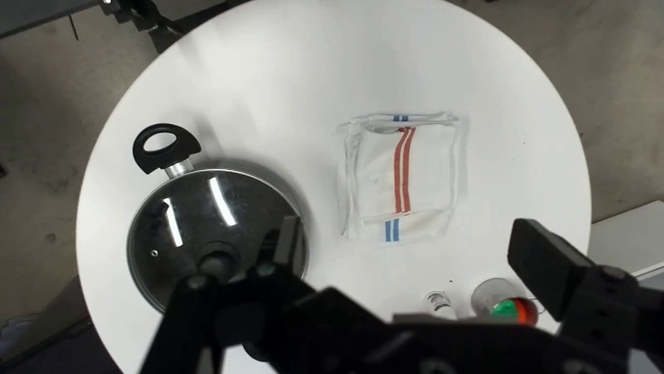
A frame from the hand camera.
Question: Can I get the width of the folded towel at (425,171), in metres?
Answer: 0.193 metres

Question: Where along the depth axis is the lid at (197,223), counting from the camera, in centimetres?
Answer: 52.3 centimetres

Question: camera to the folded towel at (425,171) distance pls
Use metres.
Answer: 0.595 metres

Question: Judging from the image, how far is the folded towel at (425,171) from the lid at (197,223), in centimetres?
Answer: 34.7 centimetres

